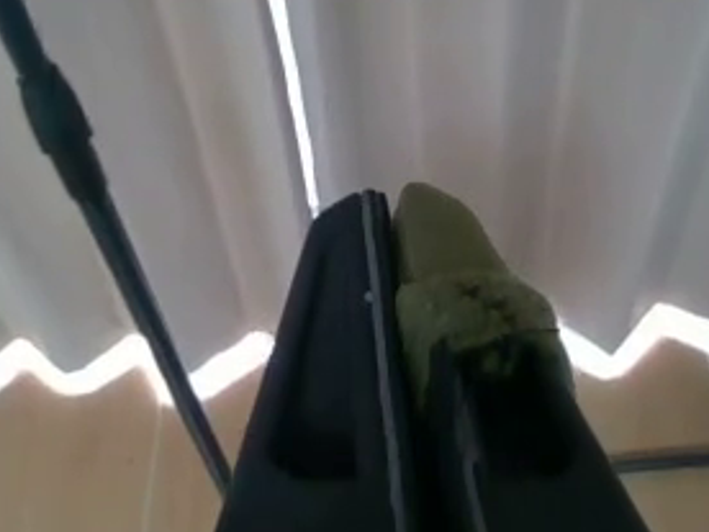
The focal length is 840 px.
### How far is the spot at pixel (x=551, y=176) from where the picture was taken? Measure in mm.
985 mm

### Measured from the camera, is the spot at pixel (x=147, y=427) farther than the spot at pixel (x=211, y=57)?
Yes

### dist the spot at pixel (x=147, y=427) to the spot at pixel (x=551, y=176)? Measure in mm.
692 mm

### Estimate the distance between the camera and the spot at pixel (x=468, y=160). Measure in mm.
953 mm

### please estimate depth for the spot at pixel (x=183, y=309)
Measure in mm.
1177 mm

